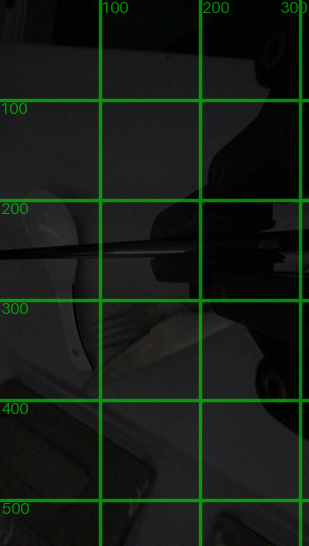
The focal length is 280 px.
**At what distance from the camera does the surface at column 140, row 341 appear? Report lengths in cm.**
17.5 centimetres

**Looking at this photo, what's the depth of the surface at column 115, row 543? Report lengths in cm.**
15.0 centimetres

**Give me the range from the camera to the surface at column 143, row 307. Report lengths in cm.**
18.8 centimetres

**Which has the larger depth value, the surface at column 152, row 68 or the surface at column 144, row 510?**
The surface at column 144, row 510

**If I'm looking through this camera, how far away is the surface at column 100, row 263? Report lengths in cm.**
19.8 centimetres

